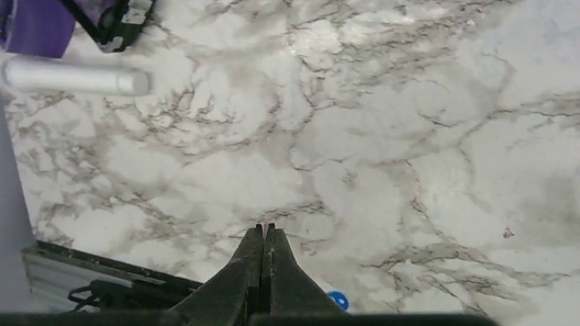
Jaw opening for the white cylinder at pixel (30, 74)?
Approx. 3.0 centimetres

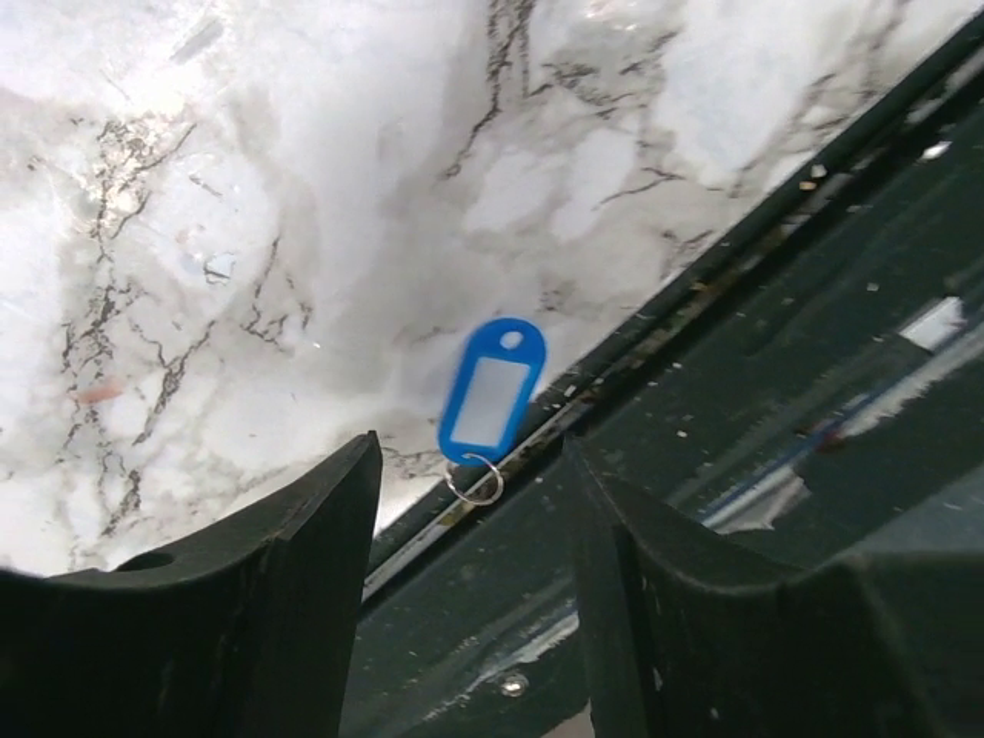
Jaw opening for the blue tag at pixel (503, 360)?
Approx. 2.2 centimetres

